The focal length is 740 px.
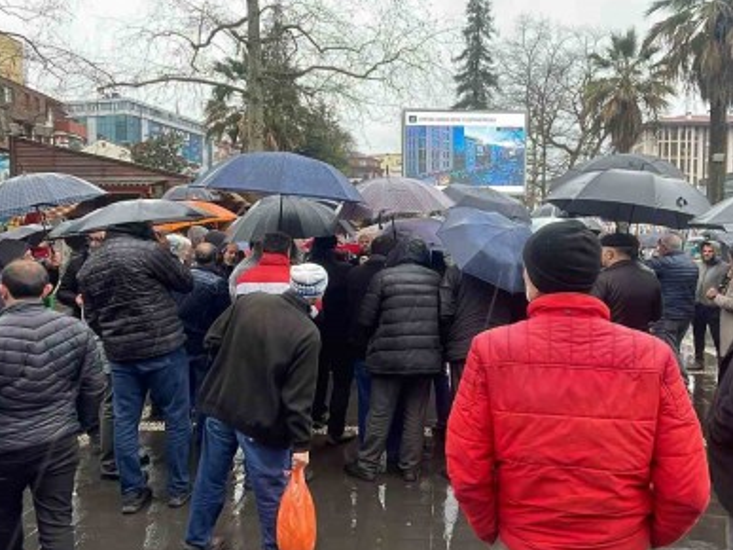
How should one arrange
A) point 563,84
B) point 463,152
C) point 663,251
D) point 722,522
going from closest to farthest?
point 722,522, point 663,251, point 463,152, point 563,84

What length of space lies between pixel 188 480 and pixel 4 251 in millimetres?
2090

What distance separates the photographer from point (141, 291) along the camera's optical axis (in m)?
4.87

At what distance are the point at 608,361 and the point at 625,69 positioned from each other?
2885 centimetres

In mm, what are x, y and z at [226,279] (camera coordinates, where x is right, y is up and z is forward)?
(-1131, -37, 6109)

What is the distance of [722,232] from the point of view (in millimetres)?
7586

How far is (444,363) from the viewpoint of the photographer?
19.2 ft

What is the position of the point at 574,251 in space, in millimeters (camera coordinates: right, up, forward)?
(601, 68, 2093)

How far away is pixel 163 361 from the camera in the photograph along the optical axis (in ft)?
16.3

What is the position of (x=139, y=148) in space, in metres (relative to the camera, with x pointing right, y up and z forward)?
(-14.41, 8.04, 48.17)

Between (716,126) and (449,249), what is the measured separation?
16930 mm

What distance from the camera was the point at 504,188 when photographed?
19122 mm

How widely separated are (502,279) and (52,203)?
3.97 meters

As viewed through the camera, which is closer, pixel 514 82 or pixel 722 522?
pixel 722 522

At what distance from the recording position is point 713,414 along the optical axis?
2.93 metres

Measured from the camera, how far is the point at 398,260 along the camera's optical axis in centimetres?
565

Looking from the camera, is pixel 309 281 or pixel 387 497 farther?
pixel 387 497

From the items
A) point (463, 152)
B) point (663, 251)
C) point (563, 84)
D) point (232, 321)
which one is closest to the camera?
point (232, 321)

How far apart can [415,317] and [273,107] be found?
17.0 metres

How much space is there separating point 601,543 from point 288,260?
279cm

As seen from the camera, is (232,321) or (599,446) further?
(232,321)

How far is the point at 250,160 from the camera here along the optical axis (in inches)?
233

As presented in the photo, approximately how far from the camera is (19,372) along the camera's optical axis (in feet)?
11.5
